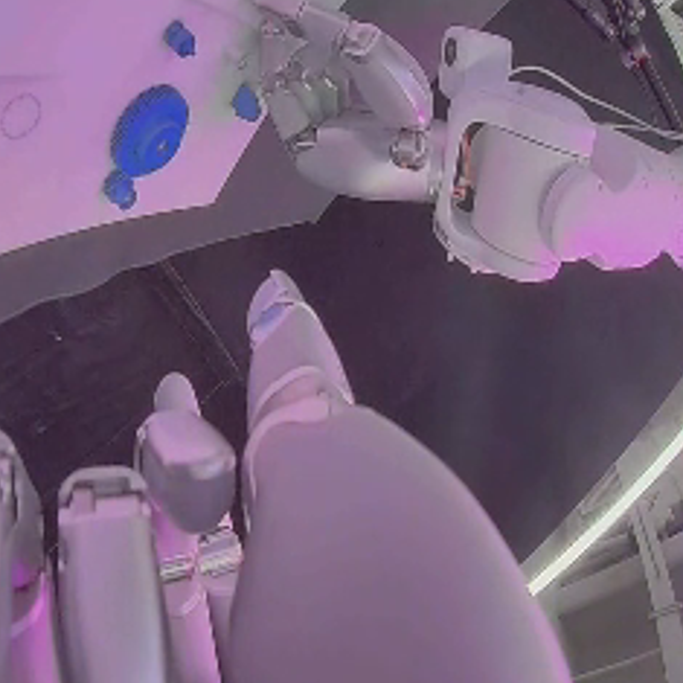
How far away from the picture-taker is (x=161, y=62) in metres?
0.223

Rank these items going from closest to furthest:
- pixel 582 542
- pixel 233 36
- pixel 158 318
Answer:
pixel 233 36
pixel 158 318
pixel 582 542

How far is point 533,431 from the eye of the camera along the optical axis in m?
1.105

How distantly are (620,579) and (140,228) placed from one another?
10.966 ft

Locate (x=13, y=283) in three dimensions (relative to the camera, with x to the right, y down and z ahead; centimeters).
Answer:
(-24.2, -5.0, 23.3)

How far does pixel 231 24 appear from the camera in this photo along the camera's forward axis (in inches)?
9.72

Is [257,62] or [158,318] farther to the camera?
[158,318]

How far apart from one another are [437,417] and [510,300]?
33.4 cm

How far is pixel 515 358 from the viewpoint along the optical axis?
1.085 m

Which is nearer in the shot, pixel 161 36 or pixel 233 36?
pixel 161 36

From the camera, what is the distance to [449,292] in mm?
1057

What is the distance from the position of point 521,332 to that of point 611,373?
1.105 ft

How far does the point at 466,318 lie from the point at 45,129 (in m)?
1.031

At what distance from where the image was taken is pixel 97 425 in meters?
0.730

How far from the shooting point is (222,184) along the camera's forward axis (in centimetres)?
41.8

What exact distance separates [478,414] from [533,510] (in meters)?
0.330

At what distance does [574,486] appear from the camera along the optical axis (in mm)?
1119

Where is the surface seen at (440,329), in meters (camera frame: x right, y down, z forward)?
(0.271, -0.031, 1.081)

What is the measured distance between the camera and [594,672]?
2027 mm

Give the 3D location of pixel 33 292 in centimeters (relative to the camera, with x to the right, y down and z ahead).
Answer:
(-24.7, -4.6, 26.2)

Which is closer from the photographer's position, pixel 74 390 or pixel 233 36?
pixel 233 36

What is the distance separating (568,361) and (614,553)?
87.46 inches

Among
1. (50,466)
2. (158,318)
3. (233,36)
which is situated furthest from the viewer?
(158,318)
